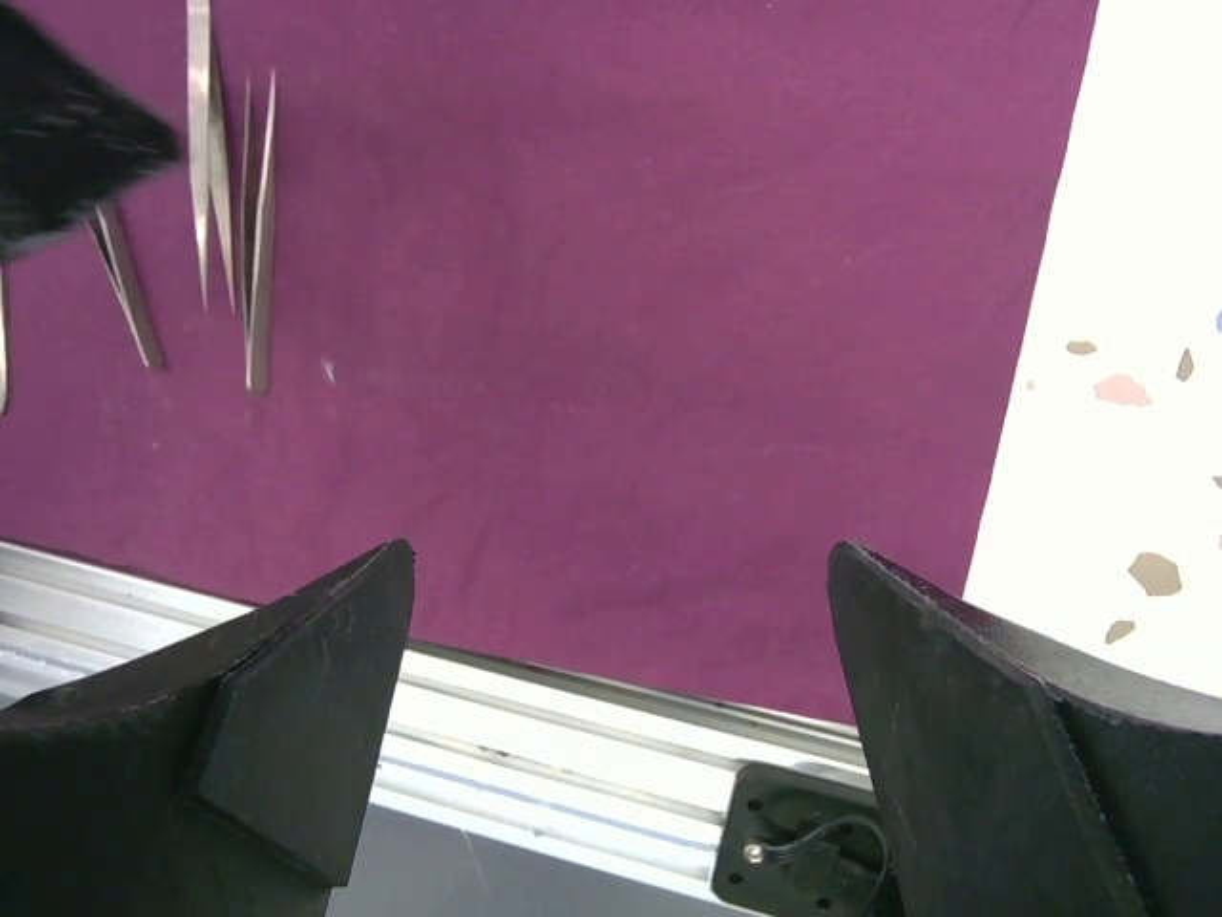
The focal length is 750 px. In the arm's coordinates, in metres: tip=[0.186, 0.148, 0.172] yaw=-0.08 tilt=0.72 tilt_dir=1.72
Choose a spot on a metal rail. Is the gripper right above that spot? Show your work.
Metal rail: pixel (575, 751)
Spot straight below the gripper: (702, 443)
Error right in the image ≈ -0.057 m
Error up in the image ≈ -0.148 m
Image right, in the arm's axes = (cos(yaw), sin(yaw)) = (cos(-0.08), sin(-0.08)) = (0.997, -0.080)
Image up, in the arm's axes = (-sin(yaw), cos(yaw)) = (0.080, 0.997)
Move = error right × image right + error up × image up = -0.057 × (0.997, -0.080) + (-0.148) × (0.080, 0.997) = (-0.069, -0.143) m
Goal = tip + move = (0.186, 0.148) + (-0.069, -0.143) = (0.117, 0.005) m
Distance to move = √((-0.069)² + (-0.143)²) = 0.159 m
Lined up (within 0.02 m)? 0.159 ≥ 0.02, so no
